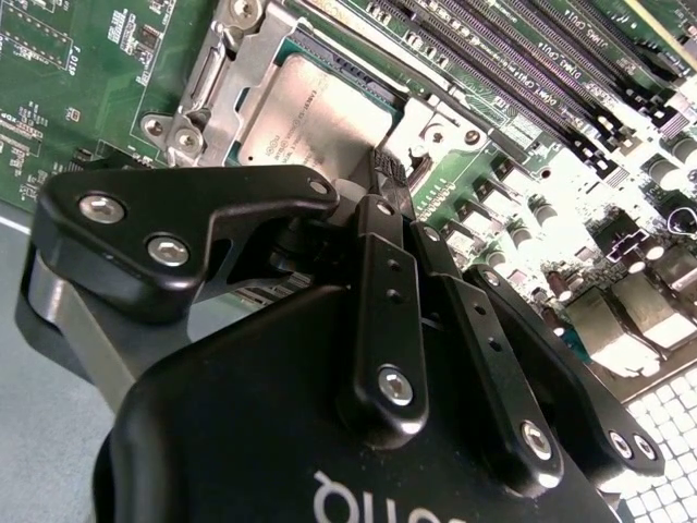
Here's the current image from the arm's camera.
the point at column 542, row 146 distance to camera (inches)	6.0
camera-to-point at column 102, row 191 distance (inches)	3.0
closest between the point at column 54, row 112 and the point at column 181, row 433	point at column 181, row 433
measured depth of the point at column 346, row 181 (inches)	5.6
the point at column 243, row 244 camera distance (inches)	4.0
